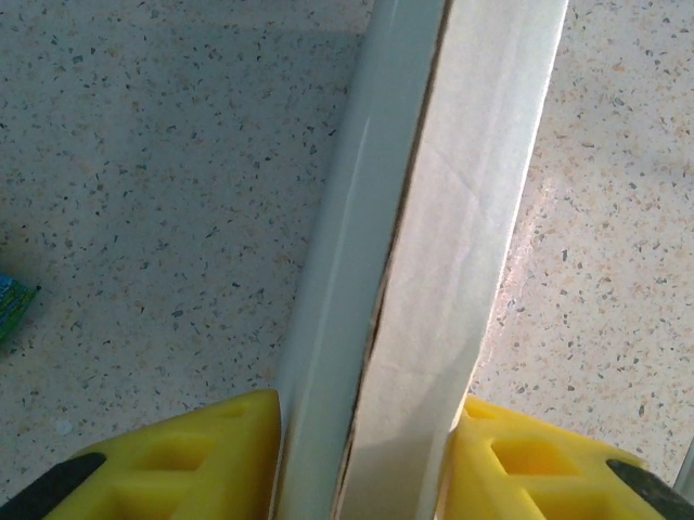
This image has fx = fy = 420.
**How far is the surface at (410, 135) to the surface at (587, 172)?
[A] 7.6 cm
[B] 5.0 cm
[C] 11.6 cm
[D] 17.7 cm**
D

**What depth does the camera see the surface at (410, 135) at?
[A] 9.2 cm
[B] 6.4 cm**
B

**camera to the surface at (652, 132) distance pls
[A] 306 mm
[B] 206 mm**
B

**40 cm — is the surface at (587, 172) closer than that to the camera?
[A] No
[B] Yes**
B

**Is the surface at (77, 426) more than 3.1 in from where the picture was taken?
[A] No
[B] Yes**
B

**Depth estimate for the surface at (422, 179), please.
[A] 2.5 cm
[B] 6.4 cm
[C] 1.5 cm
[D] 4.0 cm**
B

